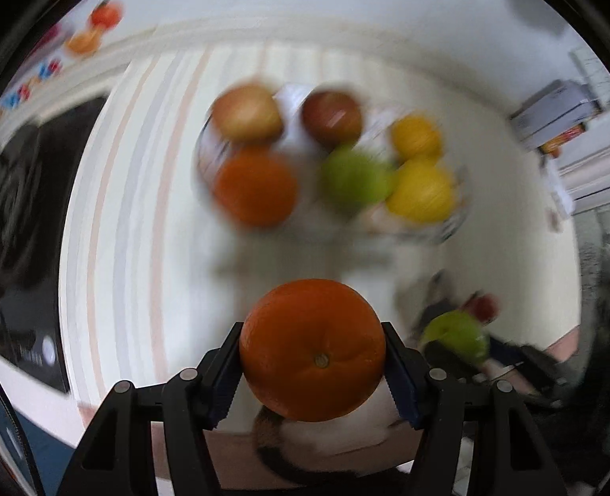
which nearer the surface at [249, 259] or the surface at [307, 66] = the surface at [249, 259]
closer one (the surface at [261, 250], the surface at [428, 414]) = the surface at [428, 414]
direct distance the surface at [387, 452]–the surface at [261, 250] = 27.0 cm
the surface at [307, 66] distance from the surface at [131, 267] = 32.3 cm
viewer distance to the surface at [387, 452] = 19.5 cm
the surface at [131, 267] depth from viewpoint = 19.4 cm
